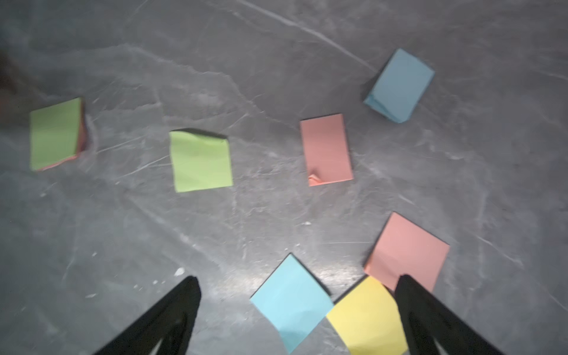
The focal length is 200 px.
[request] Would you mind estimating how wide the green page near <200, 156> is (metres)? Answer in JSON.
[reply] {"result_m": 0.078}
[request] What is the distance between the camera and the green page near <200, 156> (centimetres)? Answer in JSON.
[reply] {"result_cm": 25.6}
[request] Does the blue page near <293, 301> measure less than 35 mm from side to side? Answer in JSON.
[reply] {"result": false}
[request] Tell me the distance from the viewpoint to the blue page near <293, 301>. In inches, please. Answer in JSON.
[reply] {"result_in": 9.8}
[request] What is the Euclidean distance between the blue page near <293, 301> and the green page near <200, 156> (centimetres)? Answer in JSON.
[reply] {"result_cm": 20.8}
